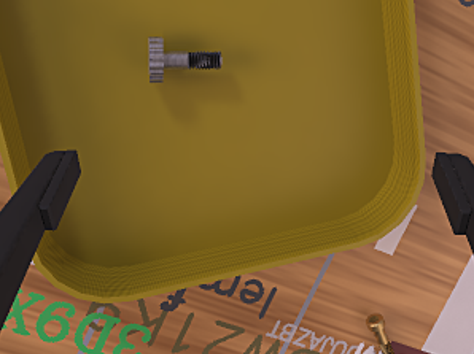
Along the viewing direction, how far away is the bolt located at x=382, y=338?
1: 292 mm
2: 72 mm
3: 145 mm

1

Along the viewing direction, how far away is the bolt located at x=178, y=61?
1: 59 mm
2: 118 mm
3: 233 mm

3

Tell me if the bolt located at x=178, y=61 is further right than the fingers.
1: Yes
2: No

2

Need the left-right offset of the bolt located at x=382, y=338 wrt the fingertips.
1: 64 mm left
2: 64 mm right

2

